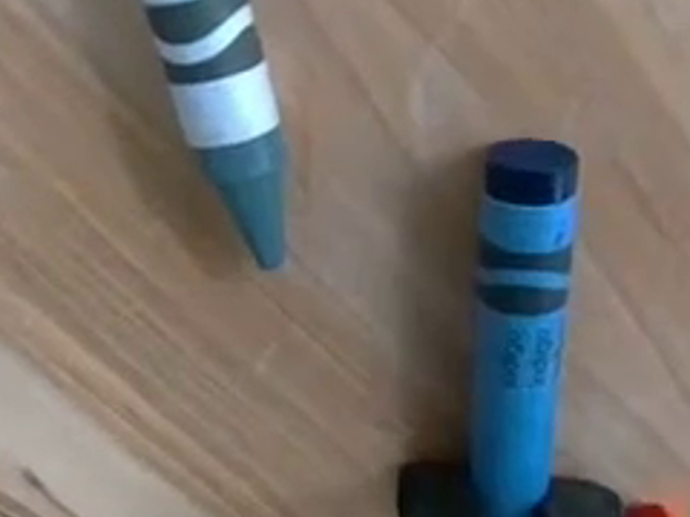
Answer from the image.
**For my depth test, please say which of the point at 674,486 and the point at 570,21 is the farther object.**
The point at 674,486.

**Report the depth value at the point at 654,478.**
4 inches.

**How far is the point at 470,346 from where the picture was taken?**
4 inches.

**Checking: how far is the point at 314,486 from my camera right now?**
4 inches.

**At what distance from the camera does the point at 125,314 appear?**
4 inches.

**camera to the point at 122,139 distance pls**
4 inches.

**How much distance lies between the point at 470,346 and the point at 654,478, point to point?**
1 inch.

